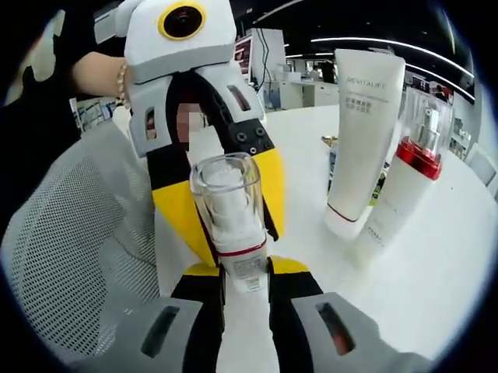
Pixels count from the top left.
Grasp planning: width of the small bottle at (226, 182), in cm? Something like 2.8 centimeters.
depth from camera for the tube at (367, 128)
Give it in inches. Approximately 3.7 inches.
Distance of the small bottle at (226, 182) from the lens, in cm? Roughly 6.8 centimeters from the viewpoint.
